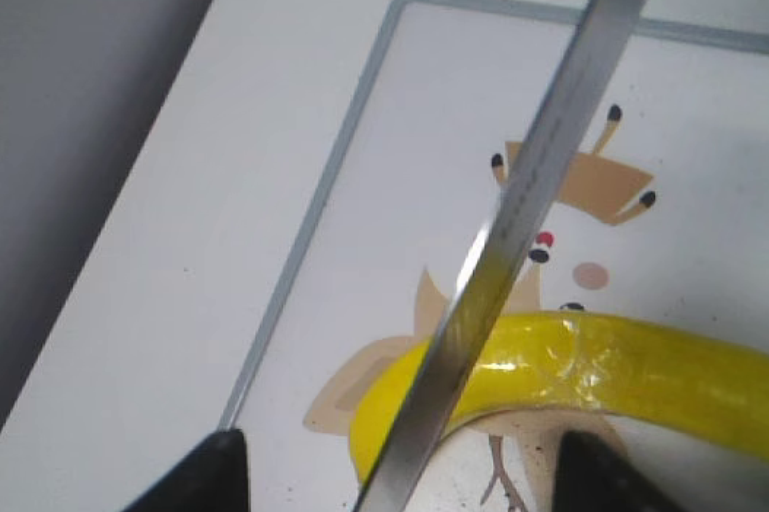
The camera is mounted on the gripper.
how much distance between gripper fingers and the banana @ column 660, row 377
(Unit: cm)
14.5 cm.
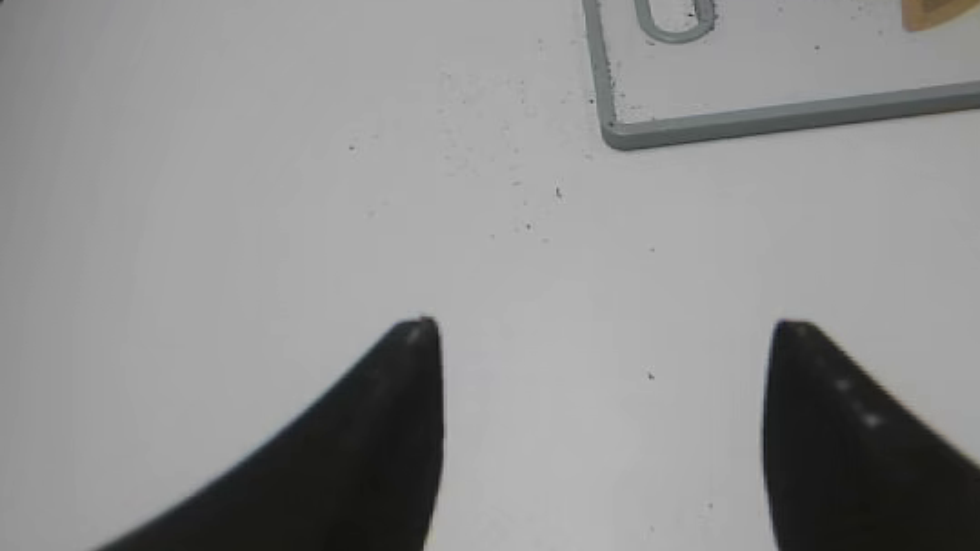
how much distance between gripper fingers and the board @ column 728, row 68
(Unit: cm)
33.6 cm.
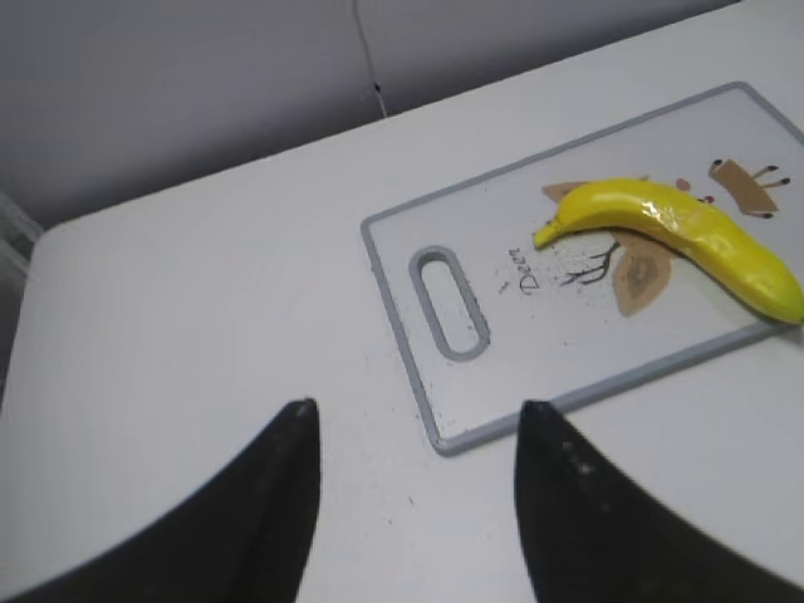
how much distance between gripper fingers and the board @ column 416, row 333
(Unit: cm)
34.8 cm.
